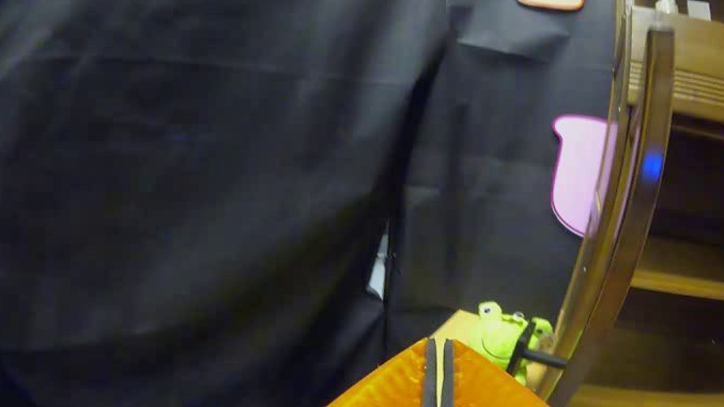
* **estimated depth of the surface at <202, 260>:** 44 cm
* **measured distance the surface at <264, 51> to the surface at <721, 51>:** 57 cm
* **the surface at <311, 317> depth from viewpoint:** 65 cm
